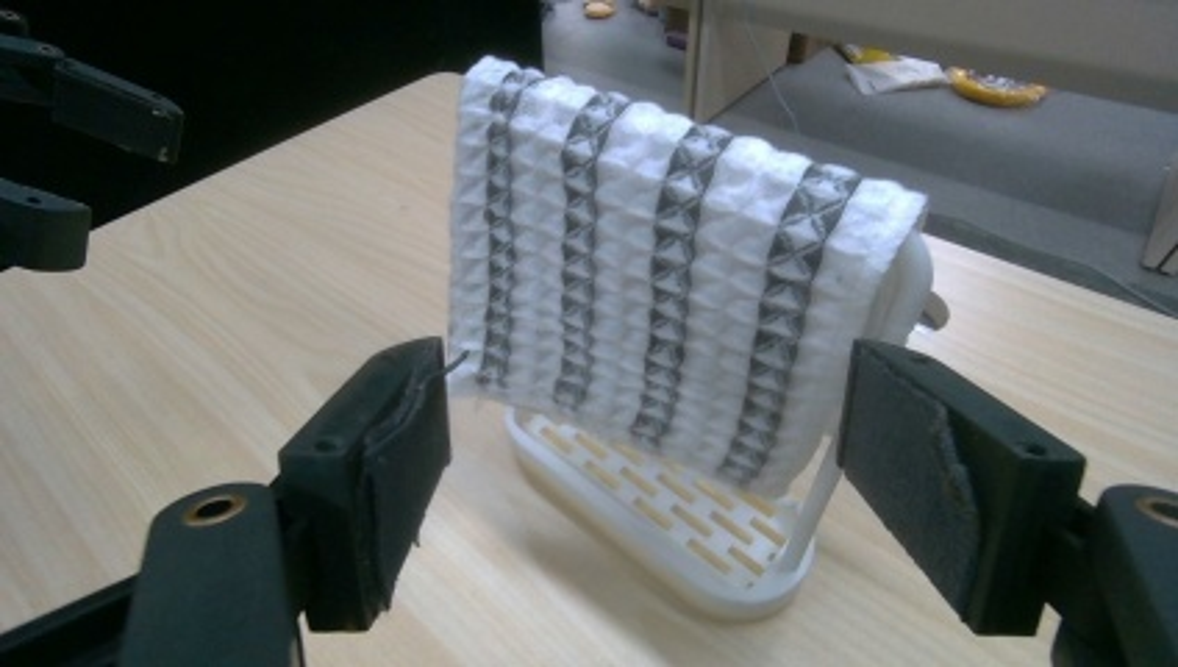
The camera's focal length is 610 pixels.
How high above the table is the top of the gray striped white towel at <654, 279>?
about 19.8 centimetres
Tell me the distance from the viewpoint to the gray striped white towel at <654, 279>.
about 18.1 centimetres
